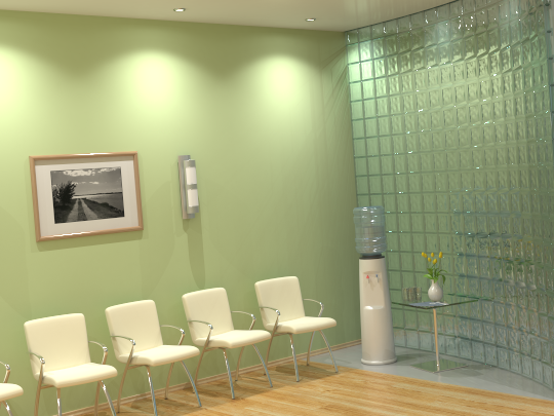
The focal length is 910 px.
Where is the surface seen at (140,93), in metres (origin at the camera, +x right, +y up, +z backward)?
(-1.21, 1.01, -8.11)

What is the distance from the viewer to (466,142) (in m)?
8.31

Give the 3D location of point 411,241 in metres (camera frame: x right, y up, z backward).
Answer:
(1.36, -0.34, -9.15)

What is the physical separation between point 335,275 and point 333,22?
262 cm

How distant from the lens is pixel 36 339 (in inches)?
285

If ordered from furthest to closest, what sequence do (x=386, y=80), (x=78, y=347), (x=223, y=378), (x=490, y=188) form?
(x=386, y=80)
(x=223, y=378)
(x=490, y=188)
(x=78, y=347)

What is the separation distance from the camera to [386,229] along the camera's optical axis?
31.0 ft

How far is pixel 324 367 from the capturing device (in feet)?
28.8

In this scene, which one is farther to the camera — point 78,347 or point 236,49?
point 236,49

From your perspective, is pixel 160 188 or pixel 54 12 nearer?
pixel 54 12

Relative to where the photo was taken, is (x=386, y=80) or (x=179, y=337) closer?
(x=179, y=337)

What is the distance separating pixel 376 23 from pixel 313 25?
2.17 ft

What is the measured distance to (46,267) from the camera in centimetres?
753

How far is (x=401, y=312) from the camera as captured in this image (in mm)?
9366

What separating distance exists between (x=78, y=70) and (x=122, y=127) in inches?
24.5

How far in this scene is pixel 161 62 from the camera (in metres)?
8.26

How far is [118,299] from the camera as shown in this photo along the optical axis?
795 cm

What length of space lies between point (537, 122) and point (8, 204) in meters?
4.24

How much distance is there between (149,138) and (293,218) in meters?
1.83

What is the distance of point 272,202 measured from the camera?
9047 mm

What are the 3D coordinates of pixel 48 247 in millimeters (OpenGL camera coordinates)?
(-1870, -319, -7546)

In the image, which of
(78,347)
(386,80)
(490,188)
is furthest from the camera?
(386,80)

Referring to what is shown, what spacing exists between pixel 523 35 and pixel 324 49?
2745 mm
